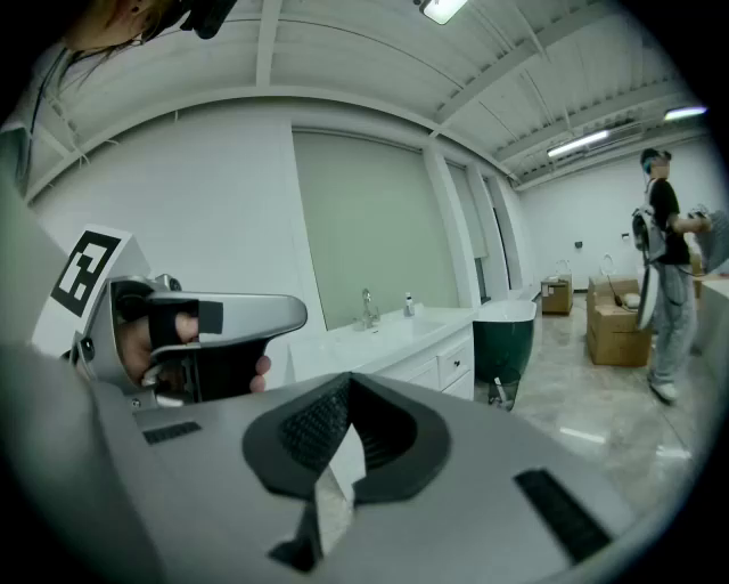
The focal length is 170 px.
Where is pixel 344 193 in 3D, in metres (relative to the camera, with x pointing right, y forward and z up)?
(-0.101, 1.265, 0.800)

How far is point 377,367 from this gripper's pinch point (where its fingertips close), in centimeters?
53.7

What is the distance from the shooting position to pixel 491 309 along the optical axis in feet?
5.478

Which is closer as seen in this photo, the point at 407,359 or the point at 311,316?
the point at 407,359

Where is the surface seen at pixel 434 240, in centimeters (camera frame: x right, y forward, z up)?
(80.6, 166.5, 55.3)

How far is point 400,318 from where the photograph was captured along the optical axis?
1.177 meters

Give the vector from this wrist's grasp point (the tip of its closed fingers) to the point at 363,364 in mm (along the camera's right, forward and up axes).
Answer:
(30, 465, -194)

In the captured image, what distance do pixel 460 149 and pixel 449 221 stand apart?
137.9 cm

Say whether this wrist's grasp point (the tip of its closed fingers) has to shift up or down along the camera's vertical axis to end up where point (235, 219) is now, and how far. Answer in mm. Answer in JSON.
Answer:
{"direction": "up", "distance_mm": 480}

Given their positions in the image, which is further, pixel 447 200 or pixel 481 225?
pixel 481 225

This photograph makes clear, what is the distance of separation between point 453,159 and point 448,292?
6.534ft

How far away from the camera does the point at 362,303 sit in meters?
1.284

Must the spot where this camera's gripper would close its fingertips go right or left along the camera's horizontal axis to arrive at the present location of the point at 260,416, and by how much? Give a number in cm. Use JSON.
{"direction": "left", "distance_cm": 3.1}

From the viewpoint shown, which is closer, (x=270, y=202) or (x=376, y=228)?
(x=270, y=202)

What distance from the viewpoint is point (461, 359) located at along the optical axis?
2.761 feet

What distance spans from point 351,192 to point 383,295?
0.890 metres

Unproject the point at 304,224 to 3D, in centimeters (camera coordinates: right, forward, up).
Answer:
(-32.6, 100.4, 42.9)

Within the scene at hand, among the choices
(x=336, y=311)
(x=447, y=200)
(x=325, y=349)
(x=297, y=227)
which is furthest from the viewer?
(x=447, y=200)

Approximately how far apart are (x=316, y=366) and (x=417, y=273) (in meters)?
1.243

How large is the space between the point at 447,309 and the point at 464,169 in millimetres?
2565

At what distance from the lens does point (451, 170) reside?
1.979m

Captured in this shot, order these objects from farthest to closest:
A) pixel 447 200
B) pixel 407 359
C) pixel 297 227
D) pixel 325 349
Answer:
pixel 447 200 > pixel 297 227 > pixel 325 349 > pixel 407 359

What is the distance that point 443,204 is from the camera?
170.6cm

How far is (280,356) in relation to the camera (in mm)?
896

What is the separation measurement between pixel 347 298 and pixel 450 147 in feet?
8.063

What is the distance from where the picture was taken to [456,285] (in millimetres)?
1790

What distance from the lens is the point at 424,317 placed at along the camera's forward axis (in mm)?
1063
